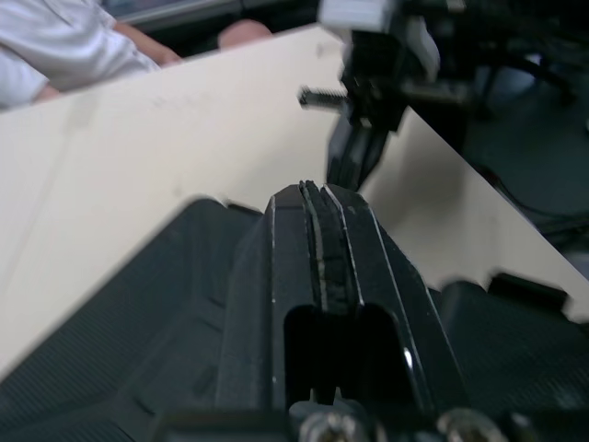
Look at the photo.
**What's the distance from my viewpoint to the spot at 421,45?**
0.22 metres

**Camera-to-spot at 422,147 range?**
0.35 metres

**Tell me which of the spot at 490,203 and the spot at 396,116 sits nearer to the lens.**
the spot at 396,116

**Tell me how far into the scene the spot at 119,389 sits, measured from the camera.**
0.20 metres

**Pick the nearer of the spot at 379,40 and the spot at 527,225.**
the spot at 379,40

